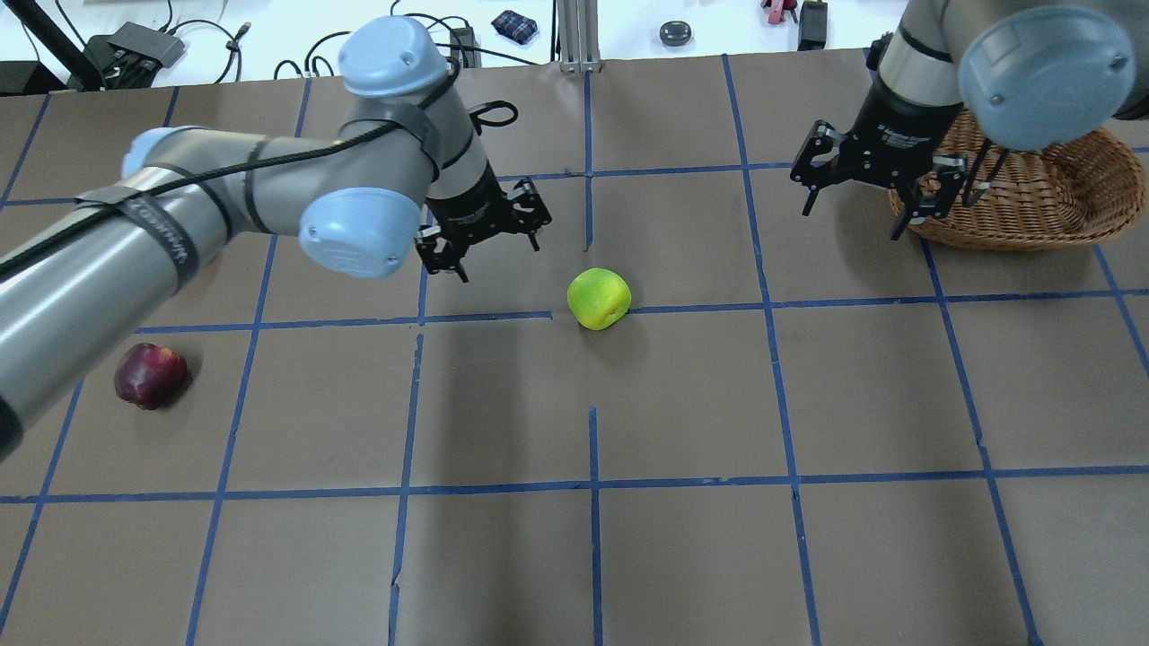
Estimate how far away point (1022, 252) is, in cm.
87.4
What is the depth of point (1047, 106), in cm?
35.5
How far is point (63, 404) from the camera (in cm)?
32.2
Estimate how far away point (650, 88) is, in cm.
104.3
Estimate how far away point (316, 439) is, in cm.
83.0
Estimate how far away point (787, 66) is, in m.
1.05
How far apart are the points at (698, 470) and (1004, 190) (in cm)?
61.1
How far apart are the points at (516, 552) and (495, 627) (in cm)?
8.5
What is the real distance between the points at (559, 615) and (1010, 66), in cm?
66.4
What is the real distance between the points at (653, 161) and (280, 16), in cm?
87.3
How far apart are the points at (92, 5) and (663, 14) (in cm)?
120.5
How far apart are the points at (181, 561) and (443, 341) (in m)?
0.42
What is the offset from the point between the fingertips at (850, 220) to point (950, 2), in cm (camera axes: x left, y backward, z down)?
2.0, 21.2, -12.3
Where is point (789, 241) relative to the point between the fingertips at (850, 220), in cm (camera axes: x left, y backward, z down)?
-2.0, -25.0, -0.9
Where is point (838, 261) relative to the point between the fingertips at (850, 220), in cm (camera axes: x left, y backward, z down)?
-8.6, -23.5, 2.1
